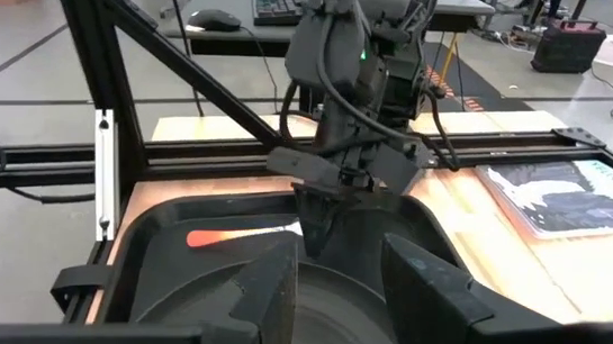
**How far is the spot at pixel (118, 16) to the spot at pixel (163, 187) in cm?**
20.8 cm

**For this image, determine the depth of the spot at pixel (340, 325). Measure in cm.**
33.2 cm

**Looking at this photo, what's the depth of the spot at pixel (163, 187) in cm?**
48.2 cm

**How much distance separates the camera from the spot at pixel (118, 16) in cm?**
38.0 cm

